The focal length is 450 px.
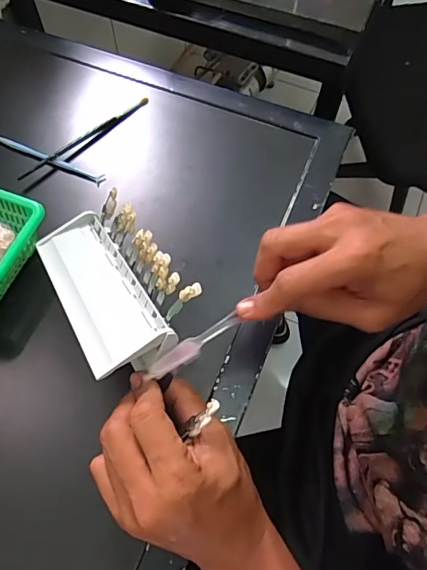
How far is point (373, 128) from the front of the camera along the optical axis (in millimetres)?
1046

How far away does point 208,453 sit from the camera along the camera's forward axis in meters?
0.310

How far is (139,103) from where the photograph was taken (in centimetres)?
54.7

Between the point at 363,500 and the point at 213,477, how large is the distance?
22.5 centimetres

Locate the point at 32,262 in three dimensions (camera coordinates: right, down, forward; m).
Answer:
(-0.179, -0.023, 0.440)

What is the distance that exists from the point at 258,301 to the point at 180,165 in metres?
0.244

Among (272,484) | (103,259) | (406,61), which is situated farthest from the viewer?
(406,61)

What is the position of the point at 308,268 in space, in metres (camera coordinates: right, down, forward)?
(0.061, -0.012, 0.293)

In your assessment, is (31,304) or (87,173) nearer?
(31,304)

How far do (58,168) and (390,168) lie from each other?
2.879 ft

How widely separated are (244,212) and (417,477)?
0.928ft

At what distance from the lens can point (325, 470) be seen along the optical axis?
1.628 feet

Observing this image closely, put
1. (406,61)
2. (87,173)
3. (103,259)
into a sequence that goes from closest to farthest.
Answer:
(103,259) → (87,173) → (406,61)

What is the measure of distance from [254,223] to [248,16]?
0.269 metres

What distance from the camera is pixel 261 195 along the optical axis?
1.624ft

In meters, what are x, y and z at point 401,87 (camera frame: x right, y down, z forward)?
(0.414, -0.439, 0.991)

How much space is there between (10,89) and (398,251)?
527 millimetres

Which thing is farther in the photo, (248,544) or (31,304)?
(31,304)

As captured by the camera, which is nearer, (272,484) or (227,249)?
(227,249)

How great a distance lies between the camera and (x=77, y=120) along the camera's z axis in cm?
56.1

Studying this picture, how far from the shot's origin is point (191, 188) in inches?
19.44

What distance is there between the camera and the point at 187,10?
538 mm

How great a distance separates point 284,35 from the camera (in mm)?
540
